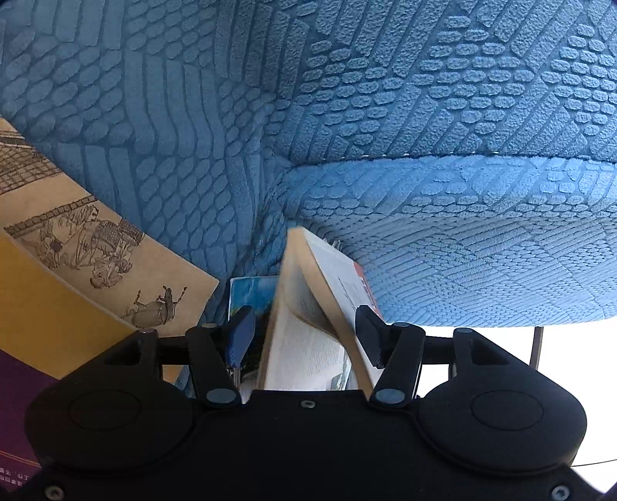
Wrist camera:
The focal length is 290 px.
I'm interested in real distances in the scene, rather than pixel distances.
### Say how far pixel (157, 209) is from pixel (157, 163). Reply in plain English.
Taking depth into account, pixel (157, 209) and pixel (157, 163) are 0.021 meters apart.

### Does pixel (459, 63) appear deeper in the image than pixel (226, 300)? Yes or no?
no

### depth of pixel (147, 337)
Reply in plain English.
Pixel (147, 337) sits 0.084 meters from the camera.

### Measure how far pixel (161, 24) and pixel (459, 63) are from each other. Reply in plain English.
Between pixel (161, 24) and pixel (459, 63), the distance is 0.160 meters.

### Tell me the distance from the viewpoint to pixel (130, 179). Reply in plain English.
The scene depth at pixel (130, 179) is 0.105 meters.

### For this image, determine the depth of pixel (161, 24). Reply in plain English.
From where the picture was taken, pixel (161, 24) is about 0.098 meters away.

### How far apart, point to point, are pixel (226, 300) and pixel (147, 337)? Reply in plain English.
Between pixel (226, 300) and pixel (147, 337), the distance is 0.087 meters.

